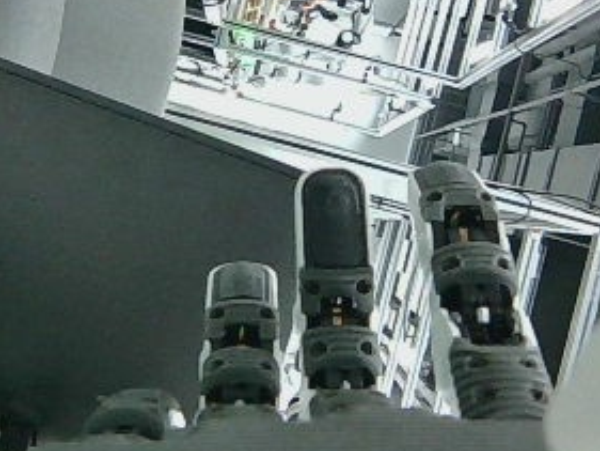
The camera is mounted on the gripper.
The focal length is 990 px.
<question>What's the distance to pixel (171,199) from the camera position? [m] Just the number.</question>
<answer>0.537</answer>
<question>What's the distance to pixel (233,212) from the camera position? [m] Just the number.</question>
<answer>0.533</answer>
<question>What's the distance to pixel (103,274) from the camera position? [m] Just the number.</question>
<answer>0.579</answer>
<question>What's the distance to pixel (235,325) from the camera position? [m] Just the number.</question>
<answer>0.227</answer>
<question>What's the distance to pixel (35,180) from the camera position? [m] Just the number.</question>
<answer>0.554</answer>
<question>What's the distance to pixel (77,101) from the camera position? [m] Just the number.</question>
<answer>0.521</answer>
